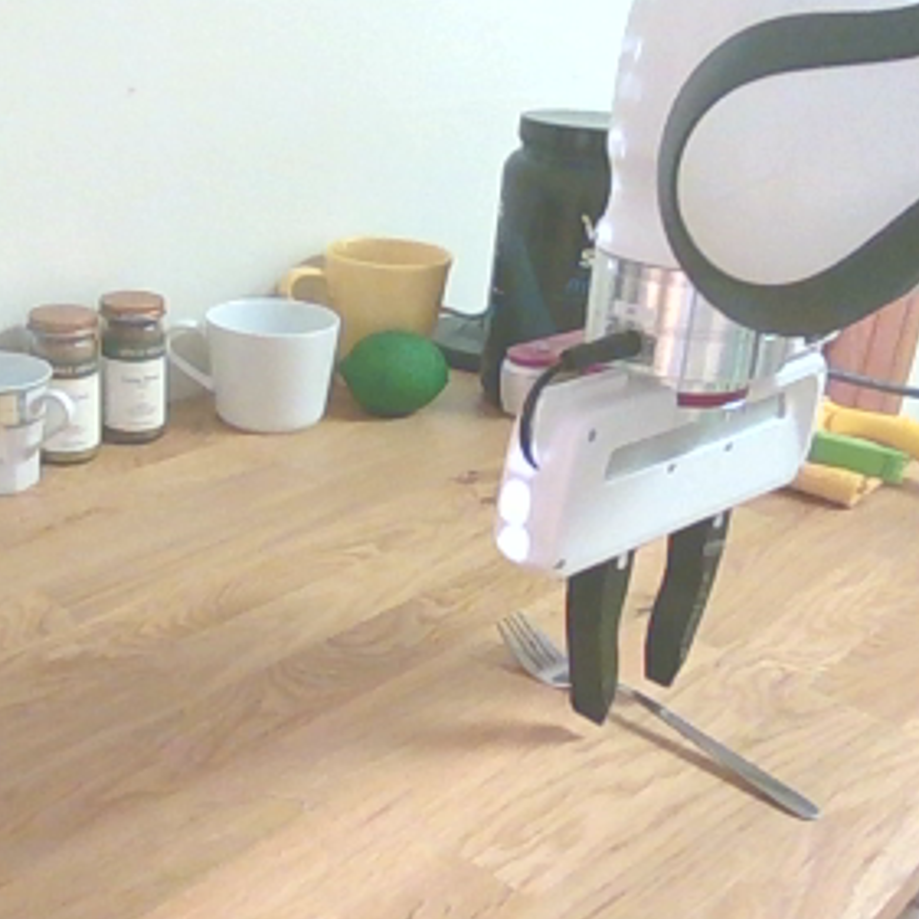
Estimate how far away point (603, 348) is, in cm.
52.4
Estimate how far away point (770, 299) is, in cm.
41.0
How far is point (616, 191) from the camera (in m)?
0.538
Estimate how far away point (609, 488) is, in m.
0.537
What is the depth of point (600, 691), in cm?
60.2
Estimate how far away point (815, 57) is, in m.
0.380
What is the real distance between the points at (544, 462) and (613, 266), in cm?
9.1
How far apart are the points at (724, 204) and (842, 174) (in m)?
0.036
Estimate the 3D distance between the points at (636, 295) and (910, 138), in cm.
16.8
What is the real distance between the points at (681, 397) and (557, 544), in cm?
8.7
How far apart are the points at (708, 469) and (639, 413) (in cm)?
7.2
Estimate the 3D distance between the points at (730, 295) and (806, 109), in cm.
6.5
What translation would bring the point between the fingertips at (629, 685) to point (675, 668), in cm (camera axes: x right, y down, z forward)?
2.7, -0.7, 1.2
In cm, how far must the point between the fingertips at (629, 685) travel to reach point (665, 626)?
3.7
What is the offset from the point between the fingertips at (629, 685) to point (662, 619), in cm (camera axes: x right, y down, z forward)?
2.0, -3.2, 1.1
